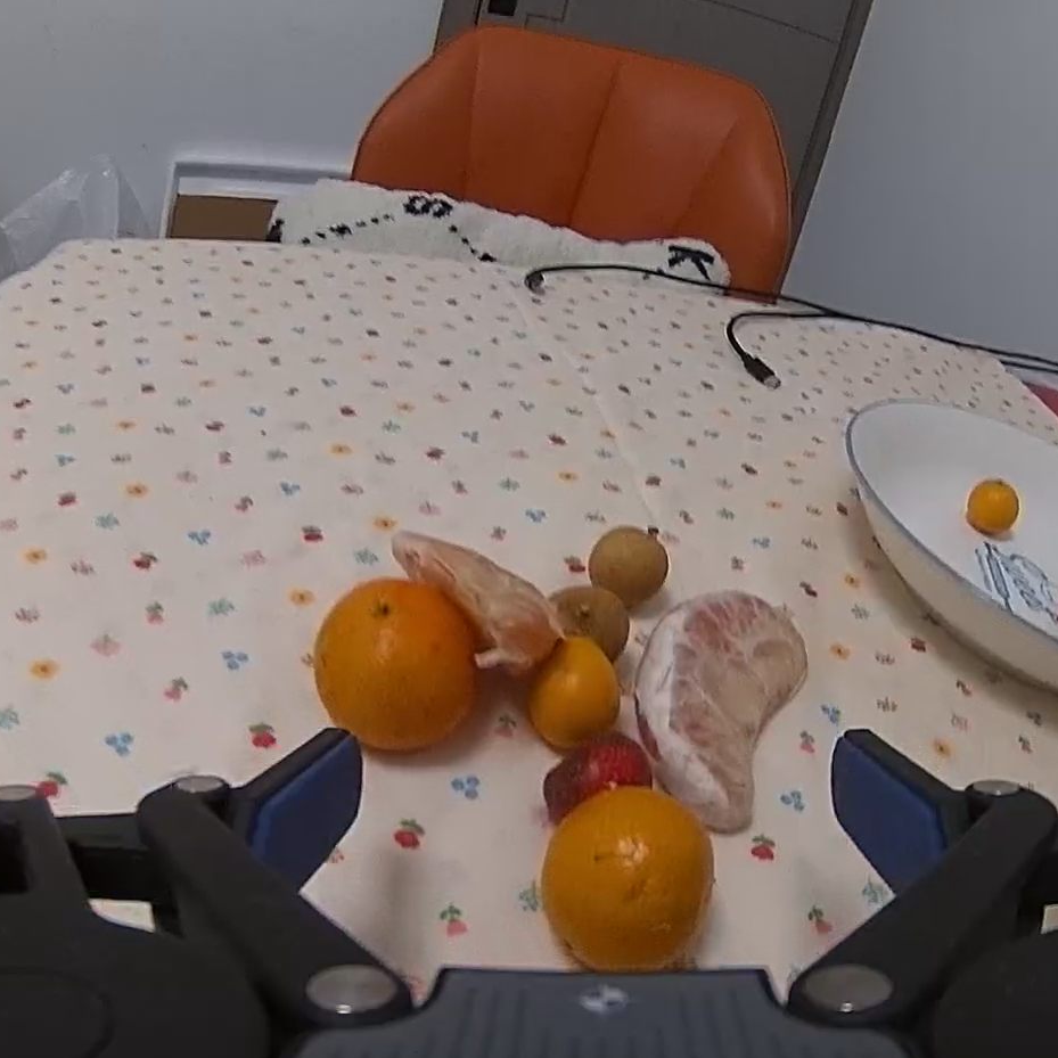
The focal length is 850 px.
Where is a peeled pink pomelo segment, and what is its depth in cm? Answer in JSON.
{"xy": [720, 665], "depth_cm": 23.5}
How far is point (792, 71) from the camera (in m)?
1.59
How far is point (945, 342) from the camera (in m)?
0.65
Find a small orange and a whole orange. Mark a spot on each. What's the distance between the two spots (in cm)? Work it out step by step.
Small orange: at (574, 702), depth ≈ 20.8 cm
Whole orange: at (396, 650), depth ≈ 18.8 cm
Offset across the image ≈ 4.2 cm
Depth offset = 20.8 − 18.8 = 2.0 cm
Total distance = √(offset across the image² + depth offset²) = √(4.2² + 2.0²) = 4.7 cm
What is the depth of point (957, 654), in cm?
29.3
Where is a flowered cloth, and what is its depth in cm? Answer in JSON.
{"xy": [74, 557], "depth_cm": 22.4}
